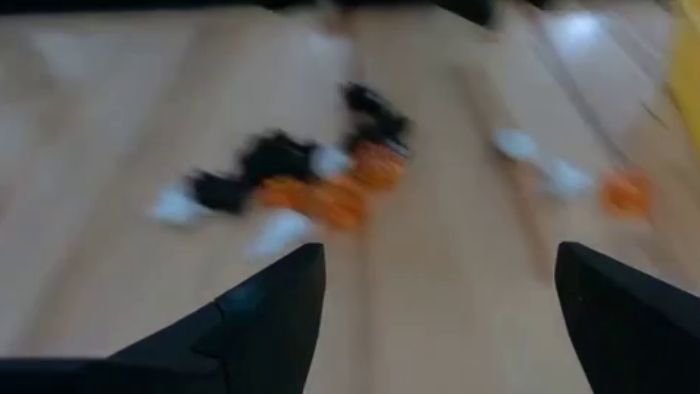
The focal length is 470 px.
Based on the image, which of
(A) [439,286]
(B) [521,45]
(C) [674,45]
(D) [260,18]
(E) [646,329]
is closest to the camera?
(E) [646,329]

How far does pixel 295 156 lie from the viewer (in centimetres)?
25.1

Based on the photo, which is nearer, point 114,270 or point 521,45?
point 114,270

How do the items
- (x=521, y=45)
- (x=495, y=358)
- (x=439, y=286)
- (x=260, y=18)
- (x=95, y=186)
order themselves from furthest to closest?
1. (x=260, y=18)
2. (x=521, y=45)
3. (x=95, y=186)
4. (x=439, y=286)
5. (x=495, y=358)

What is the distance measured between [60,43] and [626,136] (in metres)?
0.431

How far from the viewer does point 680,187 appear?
0.759ft

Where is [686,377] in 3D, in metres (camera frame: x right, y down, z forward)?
(0.047, 0.025, 0.062)

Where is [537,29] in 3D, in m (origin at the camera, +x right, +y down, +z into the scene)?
(0.158, -0.141, 0.380)

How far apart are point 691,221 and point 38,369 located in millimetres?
258

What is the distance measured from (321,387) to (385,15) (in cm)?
34.0

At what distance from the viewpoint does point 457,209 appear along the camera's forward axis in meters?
0.231

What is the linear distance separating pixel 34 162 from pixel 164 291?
0.451 ft

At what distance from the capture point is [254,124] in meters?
0.297

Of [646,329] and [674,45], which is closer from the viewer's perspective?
[646,329]

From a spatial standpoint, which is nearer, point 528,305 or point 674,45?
point 528,305

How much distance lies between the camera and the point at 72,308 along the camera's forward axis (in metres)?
0.203

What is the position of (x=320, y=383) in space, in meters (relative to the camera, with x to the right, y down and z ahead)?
(-0.010, 0.065, 0.171)

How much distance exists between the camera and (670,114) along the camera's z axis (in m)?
0.280

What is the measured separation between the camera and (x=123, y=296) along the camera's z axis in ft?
0.675

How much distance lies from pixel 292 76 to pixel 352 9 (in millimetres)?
129

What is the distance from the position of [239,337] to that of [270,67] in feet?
1.023

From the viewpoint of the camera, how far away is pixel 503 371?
0.550 ft

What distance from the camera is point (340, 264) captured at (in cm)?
21.0
